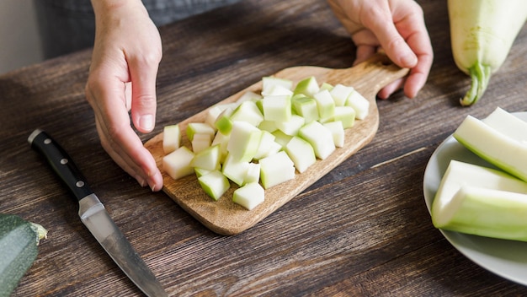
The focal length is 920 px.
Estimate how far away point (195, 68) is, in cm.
98.9
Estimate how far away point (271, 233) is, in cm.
80.6
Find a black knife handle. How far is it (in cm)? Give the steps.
Location: (61, 163)
Edges: (34, 131), (87, 195)
Span in pixels = sqrt((87 - 34)^2 + (195 - 131)^2) = 83 px
Physical span ≈ 7.7 cm
Depth = focal length * physical span / span in pixels = 920 * 7.7 / 83 = 85.3 cm
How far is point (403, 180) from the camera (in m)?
0.852
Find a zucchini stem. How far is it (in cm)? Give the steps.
Location: (476, 83)
Edges: (467, 105), (485, 65)
Span in pixels = sqrt((485 - 467)^2 + (105 - 65)^2) = 44 px
Physical span ≈ 4.4 cm
Depth = focal length * physical span / span in pixels = 920 * 4.4 / 44 = 92.0 cm
